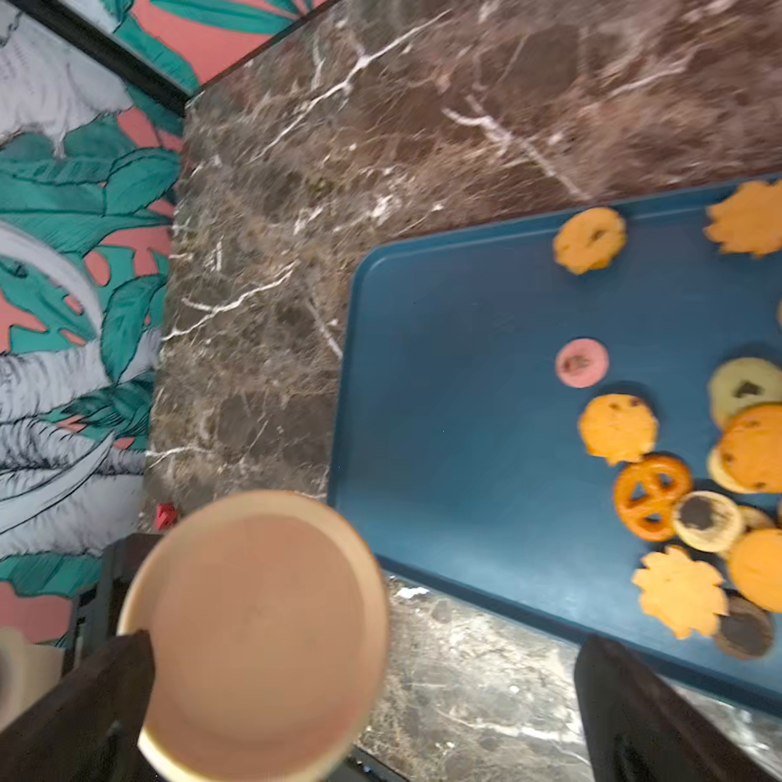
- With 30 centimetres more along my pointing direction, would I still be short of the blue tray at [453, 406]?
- no
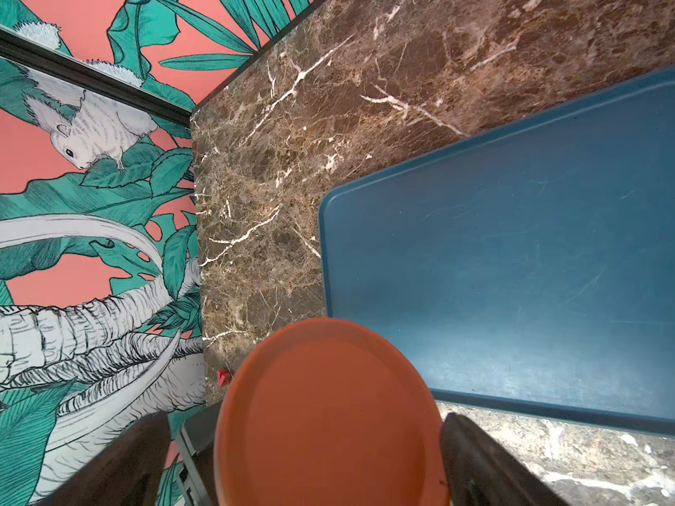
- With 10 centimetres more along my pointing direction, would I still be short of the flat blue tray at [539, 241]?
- yes
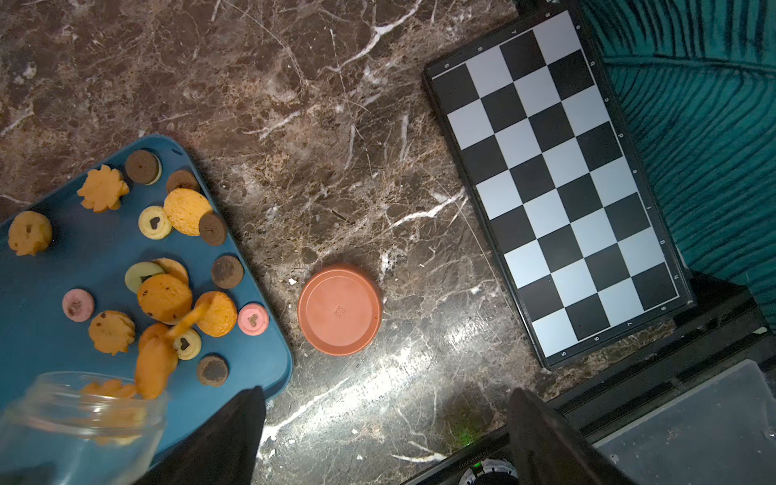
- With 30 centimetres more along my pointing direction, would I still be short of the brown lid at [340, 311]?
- no
